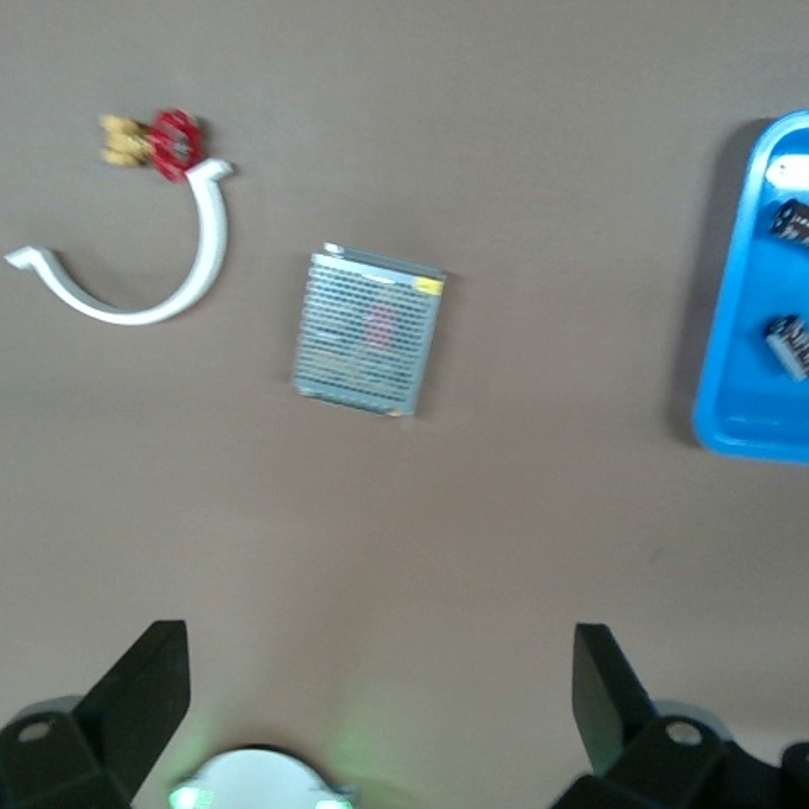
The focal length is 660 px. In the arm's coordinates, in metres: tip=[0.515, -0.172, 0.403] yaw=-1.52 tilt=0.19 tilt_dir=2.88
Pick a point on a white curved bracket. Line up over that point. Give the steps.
White curved bracket: pixel (204, 176)
Where the gripper would land: (436, 358)
Error right in the picture ≈ -0.176 m
Error up in the picture ≈ 0.150 m
Picture right, in the arm's axes = (cos(yaw), sin(yaw)) = (cos(-1.52), sin(-1.52)) = (0.051, -0.999)
Picture up, in the arm's axes = (-sin(yaw), cos(yaw)) = (0.999, 0.051)
Move = error right * picture right + error up * picture up = -0.176 * (0.051, -0.999) + 0.150 * (0.999, 0.051) = (0.141, 0.183) m
Goal = tip + move = (0.515, -0.172) + (0.141, 0.183) = (0.656, 0.011) m
Length of the move = sqrt(0.141^2 + 0.183^2) = 0.231 m
Already lined up (within 0.02 m)? 0.231 >= 0.02, so no
